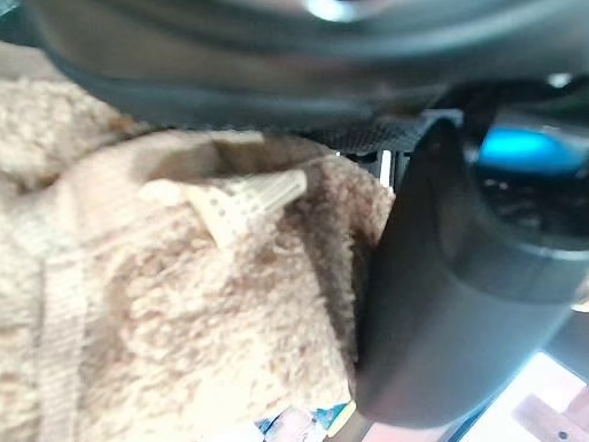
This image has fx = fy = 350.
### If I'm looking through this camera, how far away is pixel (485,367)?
60 millimeters

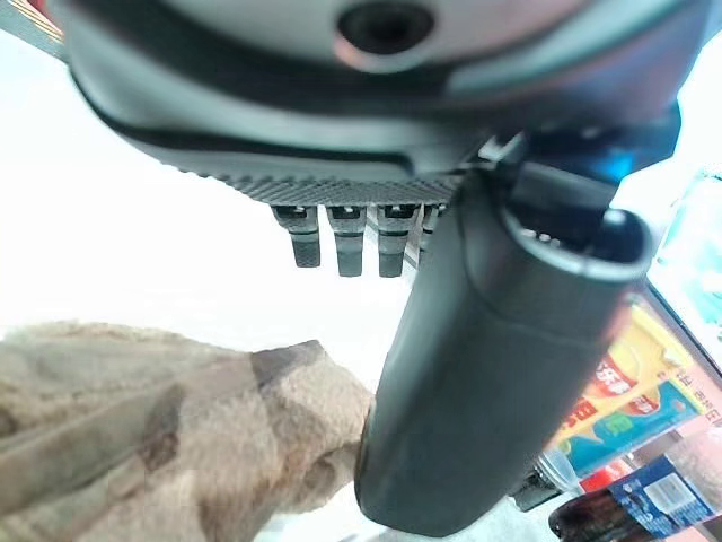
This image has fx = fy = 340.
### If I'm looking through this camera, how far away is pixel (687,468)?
310 millimeters

